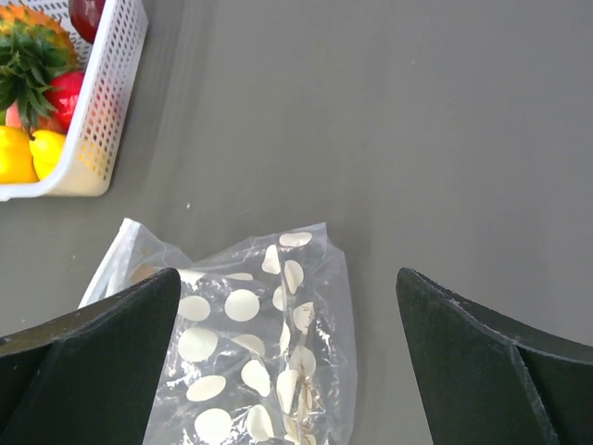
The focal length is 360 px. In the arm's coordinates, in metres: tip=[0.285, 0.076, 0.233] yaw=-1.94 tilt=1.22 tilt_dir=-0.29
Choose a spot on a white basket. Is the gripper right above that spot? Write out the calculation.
White basket: pixel (83, 171)
Going straight down, the gripper lands at: (335, 319)
Offset right in the picture: about -0.260 m
Offset up in the picture: about 0.152 m
Picture right, in the arm's axes = (cos(yaw), sin(yaw)) = (cos(-1.94), sin(-1.94)) = (-0.361, -0.933)
Picture up, in the arm's axes = (-sin(yaw), cos(yaw)) = (0.933, -0.361)
Move = offset right * picture right + offset up * picture up = -0.260 * (-0.361, -0.933) + 0.152 * (0.933, -0.361) = (0.236, 0.188) m
Goal = tip + move = (0.285, 0.076) + (0.236, 0.188) = (0.521, 0.264) m
Length of the move = sqrt(0.236^2 + 0.188^2) = 0.302 m
Lined up (within 0.02 m)? 0.302 >= 0.02, so no
